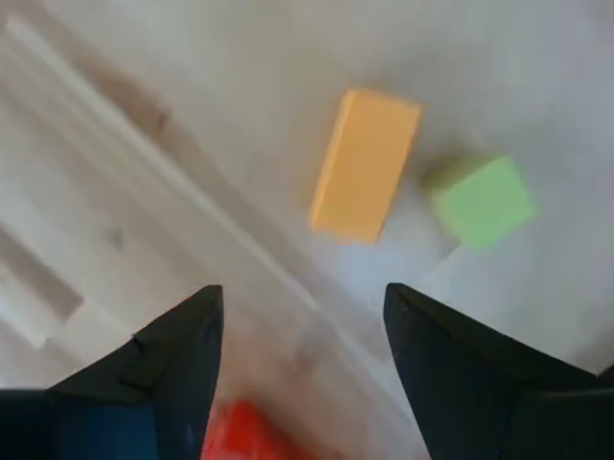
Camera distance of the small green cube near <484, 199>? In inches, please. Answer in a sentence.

The distance between the lens and the small green cube near <484, 199> is 7.2 in.

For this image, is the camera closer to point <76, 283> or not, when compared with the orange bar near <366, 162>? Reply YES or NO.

NO

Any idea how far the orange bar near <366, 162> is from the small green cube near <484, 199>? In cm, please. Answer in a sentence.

A string stretched from the orange bar near <366, 162> to the small green cube near <484, 199> would measure 5.4 cm.

